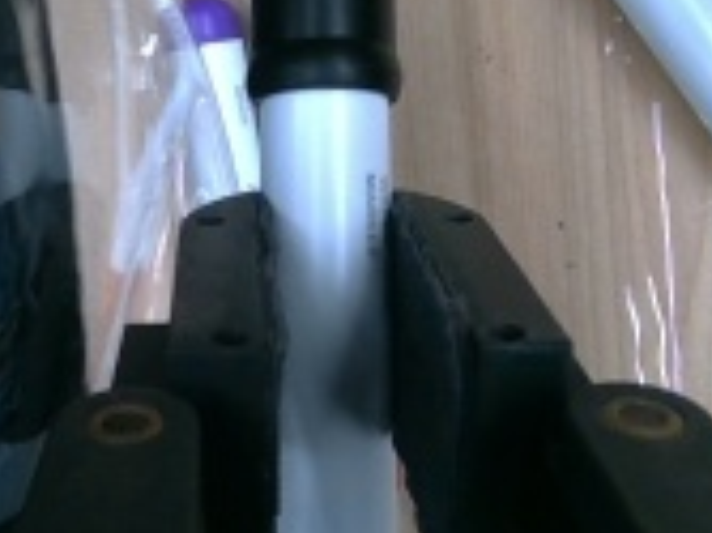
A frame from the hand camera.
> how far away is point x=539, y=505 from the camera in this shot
Maybe 82 mm.
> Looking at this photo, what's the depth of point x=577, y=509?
73 mm or so.
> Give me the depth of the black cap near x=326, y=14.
It's 106 mm away.
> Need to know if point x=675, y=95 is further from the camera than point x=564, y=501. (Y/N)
Y
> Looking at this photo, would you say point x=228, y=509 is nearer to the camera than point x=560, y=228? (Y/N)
Y
